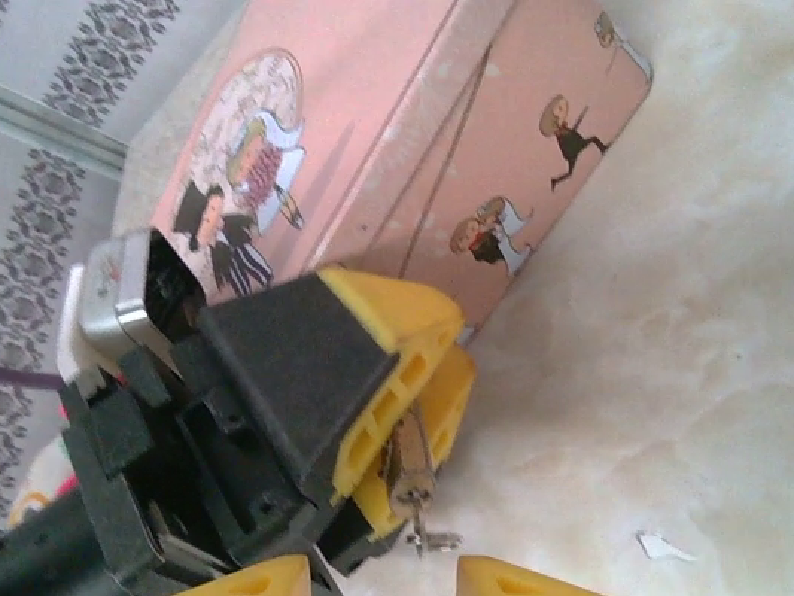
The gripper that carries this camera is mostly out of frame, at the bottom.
- Is the key at column 417, row 511 right of the gripper or left of it? Answer in a sentence.
- Relative to the end effector, the key at column 417, row 511 falls on the right.
- Check whether the end effector's approach axis comes within 2.9 cm of the pink box at column 350, row 121.
- no
- How far does the camera sit from the pink box at column 350, row 121? Round it. Answer in a sentence.
- The pink box at column 350, row 121 appears at a camera distance of 19 cm.
- The padlock at column 407, row 444 within 3 cm of the fingers' ends?
- no
- What distance along the pointing axis separates the jaws from the key at column 417, row 511? Round it. Answer in a sentence.
- Measured along the approach axis, the fingertips are short of the key at column 417, row 511 by 6 cm.
